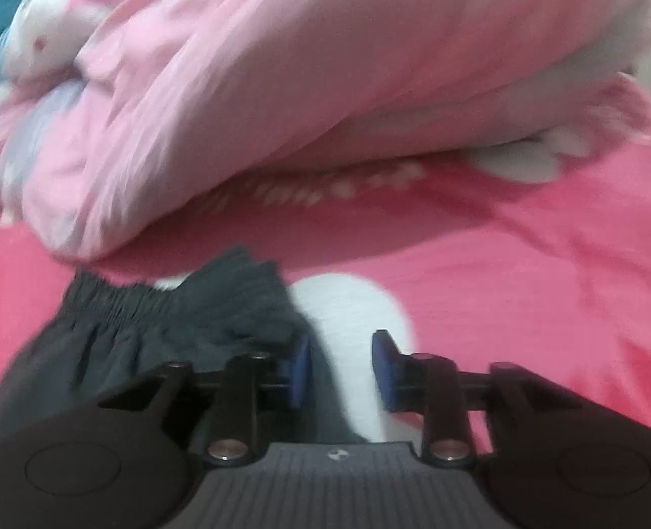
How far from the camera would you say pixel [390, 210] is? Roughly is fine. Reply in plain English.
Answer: The scene depth at pixel [390, 210] is 26 cm.
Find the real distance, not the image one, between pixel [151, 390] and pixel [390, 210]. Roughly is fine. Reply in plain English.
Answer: The real-world distance between pixel [151, 390] and pixel [390, 210] is approximately 21 cm.
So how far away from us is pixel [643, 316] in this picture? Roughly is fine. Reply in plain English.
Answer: The distance from the camera to pixel [643, 316] is 17 cm.
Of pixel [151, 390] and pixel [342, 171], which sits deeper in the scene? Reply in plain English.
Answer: Of the pair pixel [151, 390] and pixel [342, 171], the one farther out is pixel [342, 171].
